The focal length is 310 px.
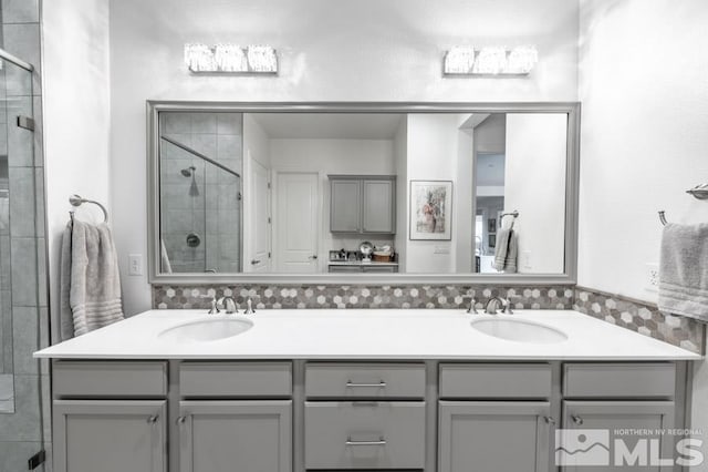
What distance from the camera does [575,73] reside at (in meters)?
1.63

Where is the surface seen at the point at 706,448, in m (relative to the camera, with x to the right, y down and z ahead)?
(1.23, 0.74, 1.08)

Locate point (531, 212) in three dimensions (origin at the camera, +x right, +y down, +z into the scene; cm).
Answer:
(94, -13, 165)

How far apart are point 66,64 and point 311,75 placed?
1.10 metres

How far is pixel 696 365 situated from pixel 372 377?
1.15 meters

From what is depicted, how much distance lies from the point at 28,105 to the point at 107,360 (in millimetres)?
1112

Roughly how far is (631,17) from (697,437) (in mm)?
1659

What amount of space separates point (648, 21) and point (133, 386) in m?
2.42

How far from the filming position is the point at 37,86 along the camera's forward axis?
1.29 metres

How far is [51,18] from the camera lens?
134cm

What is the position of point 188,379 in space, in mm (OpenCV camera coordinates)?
(-594, 515, 1115)

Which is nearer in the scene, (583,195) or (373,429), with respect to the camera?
(373,429)

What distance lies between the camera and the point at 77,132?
4.77ft

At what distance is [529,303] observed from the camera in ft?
5.46

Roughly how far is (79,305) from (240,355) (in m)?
0.81

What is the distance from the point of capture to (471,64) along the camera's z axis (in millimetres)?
1592

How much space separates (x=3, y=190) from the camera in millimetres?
1312

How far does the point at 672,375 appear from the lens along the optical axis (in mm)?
1104

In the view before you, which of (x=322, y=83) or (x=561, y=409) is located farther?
(x=322, y=83)

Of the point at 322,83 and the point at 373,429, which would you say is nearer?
the point at 373,429

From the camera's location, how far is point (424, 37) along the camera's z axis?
63.8 inches
